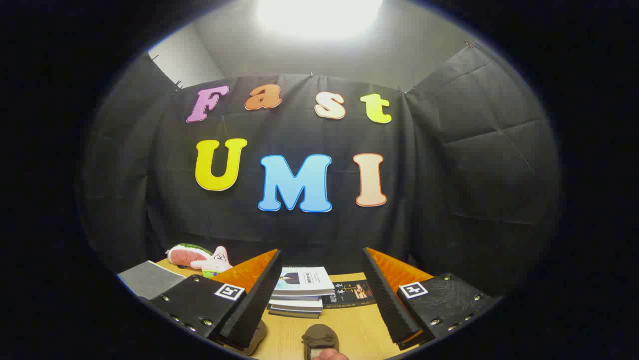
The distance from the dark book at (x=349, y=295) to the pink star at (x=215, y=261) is 0.55 meters.
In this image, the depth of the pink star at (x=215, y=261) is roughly 0.50 meters.
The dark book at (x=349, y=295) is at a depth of 0.47 meters.
